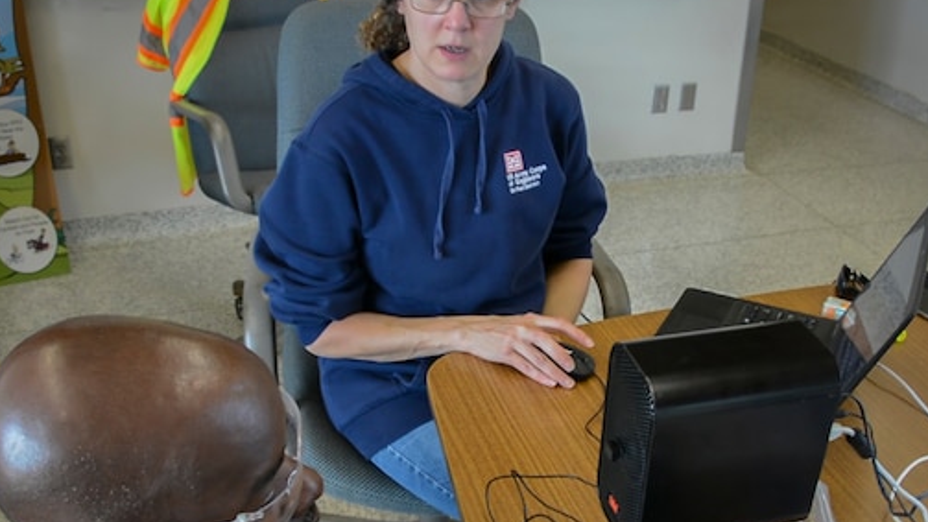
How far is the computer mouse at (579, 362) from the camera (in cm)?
123.0
